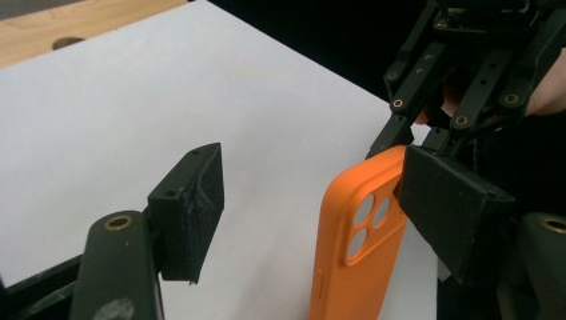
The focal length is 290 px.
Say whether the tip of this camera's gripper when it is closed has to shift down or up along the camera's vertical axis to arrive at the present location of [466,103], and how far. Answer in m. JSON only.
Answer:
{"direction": "up", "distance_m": 0.030}

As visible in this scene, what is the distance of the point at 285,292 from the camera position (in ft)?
0.807

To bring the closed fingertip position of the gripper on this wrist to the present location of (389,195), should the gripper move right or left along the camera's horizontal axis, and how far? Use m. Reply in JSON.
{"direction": "right", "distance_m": 0.041}

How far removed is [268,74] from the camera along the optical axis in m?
0.447

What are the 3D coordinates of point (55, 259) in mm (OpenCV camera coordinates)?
(-164, 72, 207)

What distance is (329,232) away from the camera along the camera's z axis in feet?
0.417

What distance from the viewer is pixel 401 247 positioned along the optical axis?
0.318 m

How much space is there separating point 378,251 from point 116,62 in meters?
0.365

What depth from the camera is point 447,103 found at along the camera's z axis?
0.201 metres

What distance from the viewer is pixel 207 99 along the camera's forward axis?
1.199 feet

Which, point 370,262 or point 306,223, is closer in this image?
point 370,262

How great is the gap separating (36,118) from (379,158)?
0.312 m

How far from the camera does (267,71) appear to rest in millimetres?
450

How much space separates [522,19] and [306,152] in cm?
24.5

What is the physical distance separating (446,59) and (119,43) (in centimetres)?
38.6

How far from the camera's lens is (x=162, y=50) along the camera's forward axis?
0.399m

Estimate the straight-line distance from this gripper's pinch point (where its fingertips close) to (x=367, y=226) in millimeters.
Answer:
50

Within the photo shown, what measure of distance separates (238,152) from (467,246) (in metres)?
0.276

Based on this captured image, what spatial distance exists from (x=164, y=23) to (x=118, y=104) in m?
0.195

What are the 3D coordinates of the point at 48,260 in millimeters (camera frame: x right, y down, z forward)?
(-167, 72, 205)

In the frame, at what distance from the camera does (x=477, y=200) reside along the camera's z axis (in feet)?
0.225

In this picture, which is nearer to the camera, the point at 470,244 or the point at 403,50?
the point at 470,244

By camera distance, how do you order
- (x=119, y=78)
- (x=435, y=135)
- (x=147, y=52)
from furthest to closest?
(x=147, y=52) > (x=119, y=78) > (x=435, y=135)

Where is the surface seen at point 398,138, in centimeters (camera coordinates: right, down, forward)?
(6.3, -1.2, 15.9)

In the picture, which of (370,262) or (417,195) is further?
(370,262)

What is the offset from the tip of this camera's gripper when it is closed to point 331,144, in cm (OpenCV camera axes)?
(5.5, -2.3, 27.7)

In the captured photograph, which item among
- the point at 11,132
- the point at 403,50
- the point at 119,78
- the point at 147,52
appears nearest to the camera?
the point at 403,50
